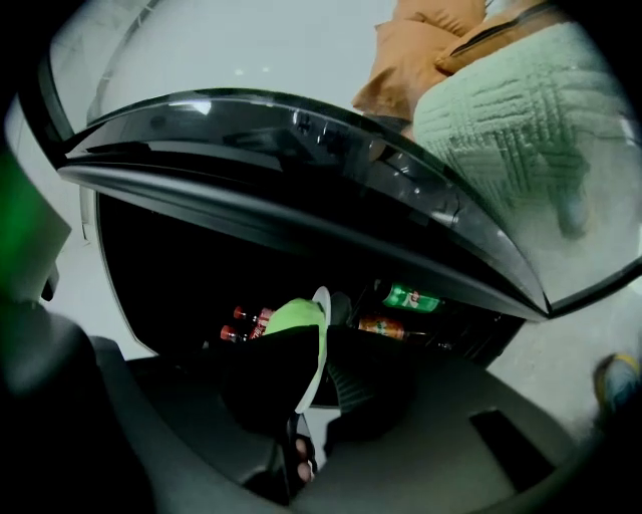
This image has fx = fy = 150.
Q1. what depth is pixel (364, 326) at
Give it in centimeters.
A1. 26.4 cm

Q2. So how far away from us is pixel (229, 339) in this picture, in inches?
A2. 9.5 in

